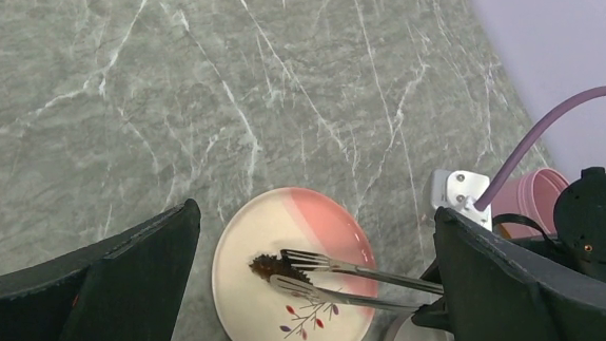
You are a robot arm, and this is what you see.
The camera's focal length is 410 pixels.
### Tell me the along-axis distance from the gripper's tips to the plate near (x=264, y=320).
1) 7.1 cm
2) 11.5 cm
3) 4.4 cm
1) 7.1 cm

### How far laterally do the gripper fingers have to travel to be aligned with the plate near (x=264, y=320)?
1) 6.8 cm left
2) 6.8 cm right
1) 6.8 cm left

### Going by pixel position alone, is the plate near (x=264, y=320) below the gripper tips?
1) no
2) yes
2) yes

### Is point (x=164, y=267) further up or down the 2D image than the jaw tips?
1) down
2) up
1) down

